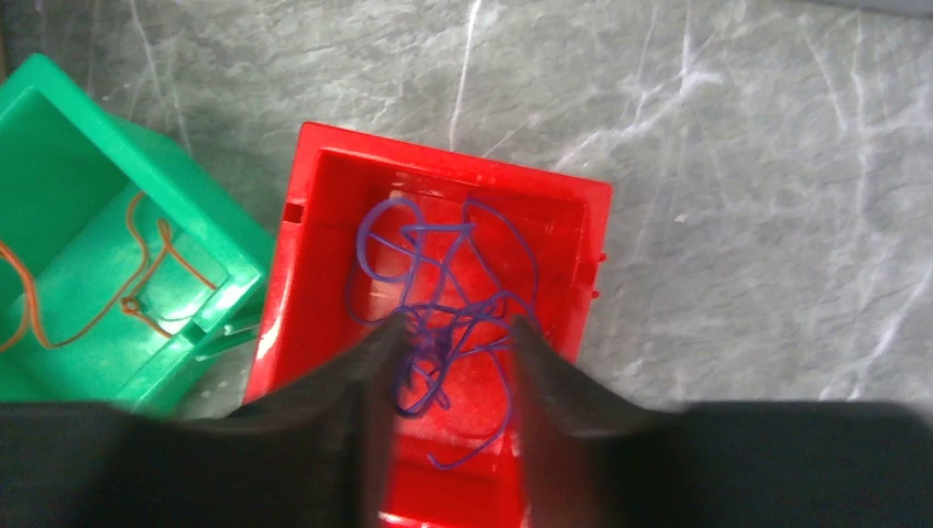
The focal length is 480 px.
Along the direction of approach, how far does the green bin @ (83, 158) lie ahead of the tips? Reply in plain English. -> Close to 9.6 centimeters.
fingertips to the large red bin @ (354, 169), forward component along the gripper's axis only? Reply in plain English. -> Roughly 7.5 centimeters ahead of the tips.
Quick one: is the large red bin @ (354, 169) leftward of the tool tip? -> Yes.
